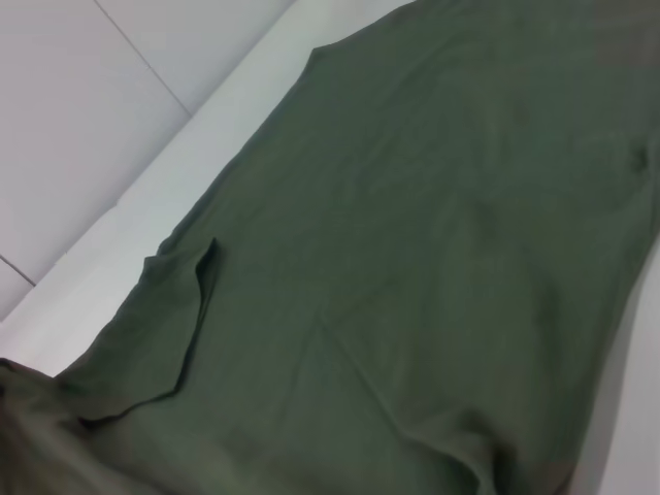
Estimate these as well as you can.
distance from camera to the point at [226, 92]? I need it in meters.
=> It's about 1.053 metres away.
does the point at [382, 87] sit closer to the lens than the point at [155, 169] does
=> Yes.
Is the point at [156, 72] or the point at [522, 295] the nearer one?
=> That would be the point at [522, 295].
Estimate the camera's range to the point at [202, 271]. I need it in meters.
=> That's 0.559 metres.
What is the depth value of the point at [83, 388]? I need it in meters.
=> That's 0.514 metres.
